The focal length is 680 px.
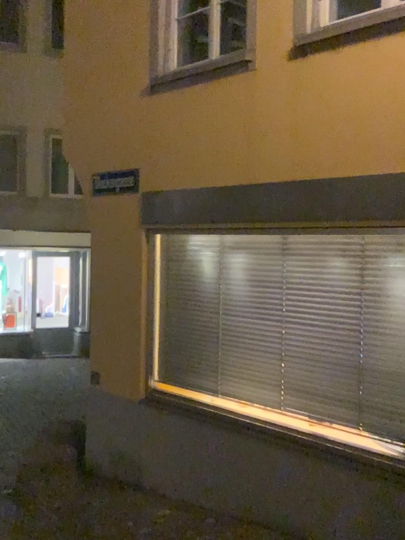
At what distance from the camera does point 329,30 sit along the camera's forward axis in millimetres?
4398

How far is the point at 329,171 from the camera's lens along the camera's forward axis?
4.45m

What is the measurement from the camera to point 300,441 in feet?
15.6

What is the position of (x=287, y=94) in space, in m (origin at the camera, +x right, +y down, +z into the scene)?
(0.59, -1.22, 4.70)

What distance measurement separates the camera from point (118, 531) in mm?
4886

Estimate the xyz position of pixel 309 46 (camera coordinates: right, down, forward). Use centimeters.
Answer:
(72, -151, 453)

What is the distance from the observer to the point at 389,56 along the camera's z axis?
4073 millimetres

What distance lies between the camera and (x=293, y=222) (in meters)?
4.73

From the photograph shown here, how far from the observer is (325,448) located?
15.0 ft

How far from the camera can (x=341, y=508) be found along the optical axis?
14.4ft

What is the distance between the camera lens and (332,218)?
175 inches
